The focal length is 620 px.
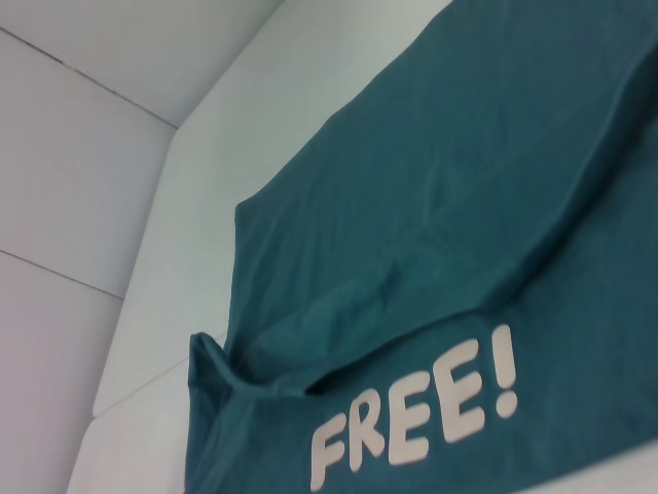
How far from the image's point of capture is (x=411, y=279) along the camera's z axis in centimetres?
43.2

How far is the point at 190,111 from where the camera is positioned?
1.23m

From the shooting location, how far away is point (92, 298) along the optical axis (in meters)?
1.04

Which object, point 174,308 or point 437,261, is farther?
point 174,308

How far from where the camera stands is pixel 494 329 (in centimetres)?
34.8

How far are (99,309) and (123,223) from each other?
0.17m

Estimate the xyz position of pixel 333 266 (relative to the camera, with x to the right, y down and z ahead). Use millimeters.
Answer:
(-1, 14, 529)

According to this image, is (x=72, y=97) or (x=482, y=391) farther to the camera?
(x=72, y=97)

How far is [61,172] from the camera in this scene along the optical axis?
1.08 m

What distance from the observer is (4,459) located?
86.8 cm

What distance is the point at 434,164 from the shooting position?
47.0 cm

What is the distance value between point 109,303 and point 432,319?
0.80 metres

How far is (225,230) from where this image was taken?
79.2 centimetres

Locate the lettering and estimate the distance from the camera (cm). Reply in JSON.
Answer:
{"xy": [411, 413], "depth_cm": 37.1}

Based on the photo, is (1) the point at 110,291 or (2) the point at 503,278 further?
(1) the point at 110,291

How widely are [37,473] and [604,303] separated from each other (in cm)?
85.4

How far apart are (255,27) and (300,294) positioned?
680mm

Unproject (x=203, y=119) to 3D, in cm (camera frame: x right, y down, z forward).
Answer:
(-24.0, -23.7, 113.7)
